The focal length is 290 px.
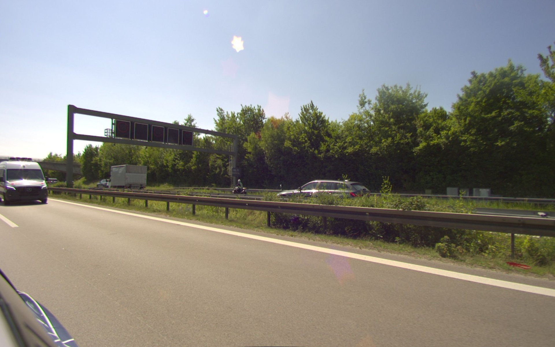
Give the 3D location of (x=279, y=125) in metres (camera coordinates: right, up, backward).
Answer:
(0.84, 6.27, -39.43)

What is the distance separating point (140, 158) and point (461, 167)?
64176 mm

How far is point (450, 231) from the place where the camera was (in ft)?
20.0

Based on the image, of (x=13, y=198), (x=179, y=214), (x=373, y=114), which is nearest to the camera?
(x=179, y=214)

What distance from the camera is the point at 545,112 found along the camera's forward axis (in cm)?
2143

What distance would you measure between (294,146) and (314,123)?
156 inches

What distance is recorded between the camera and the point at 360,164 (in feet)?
101

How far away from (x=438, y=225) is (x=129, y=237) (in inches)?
1244

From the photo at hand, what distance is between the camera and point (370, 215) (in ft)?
22.2

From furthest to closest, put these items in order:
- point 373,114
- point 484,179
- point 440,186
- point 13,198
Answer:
point 373,114
point 440,186
point 484,179
point 13,198

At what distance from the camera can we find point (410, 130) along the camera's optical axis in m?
28.5

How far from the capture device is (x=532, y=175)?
21879mm

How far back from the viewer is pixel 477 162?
924 inches

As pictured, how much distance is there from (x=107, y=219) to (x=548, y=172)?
2853 centimetres

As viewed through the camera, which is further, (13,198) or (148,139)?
(148,139)

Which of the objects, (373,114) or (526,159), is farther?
(373,114)

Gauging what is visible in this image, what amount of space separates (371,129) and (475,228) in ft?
99.0

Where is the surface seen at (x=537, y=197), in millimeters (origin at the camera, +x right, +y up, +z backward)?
(19412, -1795, -21173)

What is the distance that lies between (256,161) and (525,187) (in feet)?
93.4

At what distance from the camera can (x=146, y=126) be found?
32235 millimetres

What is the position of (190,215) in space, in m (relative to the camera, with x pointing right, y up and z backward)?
(-3.48, -1.77, -12.13)

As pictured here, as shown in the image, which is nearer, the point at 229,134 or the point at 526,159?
the point at 526,159

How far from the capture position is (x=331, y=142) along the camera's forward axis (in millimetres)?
32867
